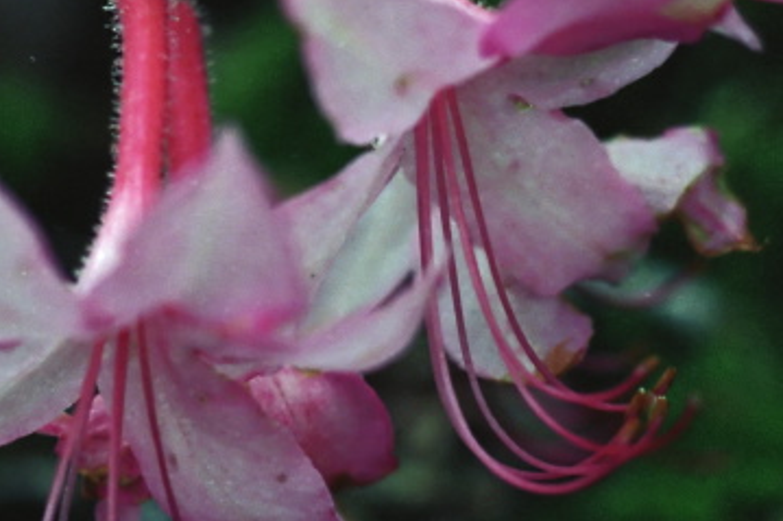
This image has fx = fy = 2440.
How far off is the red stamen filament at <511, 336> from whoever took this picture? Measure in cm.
16.0
